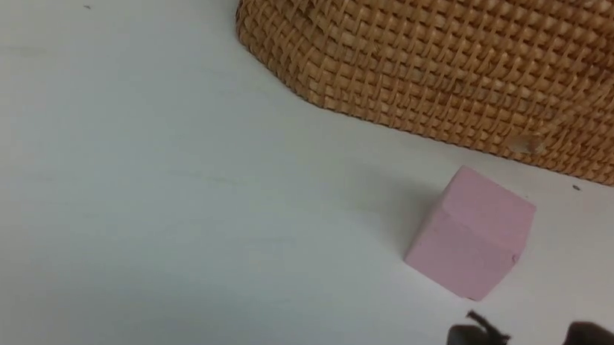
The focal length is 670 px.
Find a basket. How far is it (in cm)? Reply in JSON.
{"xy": [491, 39], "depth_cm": 30.0}
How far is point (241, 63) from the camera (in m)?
0.336
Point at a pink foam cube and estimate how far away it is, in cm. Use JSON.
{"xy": [474, 232], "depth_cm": 25.0}
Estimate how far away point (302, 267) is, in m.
0.259
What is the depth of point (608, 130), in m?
0.336
